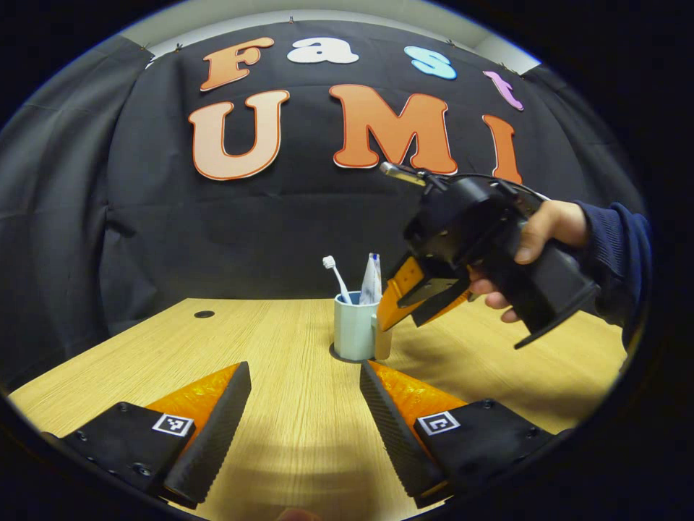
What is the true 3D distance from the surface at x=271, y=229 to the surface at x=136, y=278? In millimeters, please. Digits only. 480
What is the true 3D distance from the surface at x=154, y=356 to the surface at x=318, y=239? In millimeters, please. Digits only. 517
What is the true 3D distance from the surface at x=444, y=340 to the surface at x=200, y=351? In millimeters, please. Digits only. 471
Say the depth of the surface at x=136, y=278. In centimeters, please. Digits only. 49.4
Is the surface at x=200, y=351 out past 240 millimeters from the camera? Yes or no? Yes.
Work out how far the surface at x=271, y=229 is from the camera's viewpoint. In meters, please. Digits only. 0.608
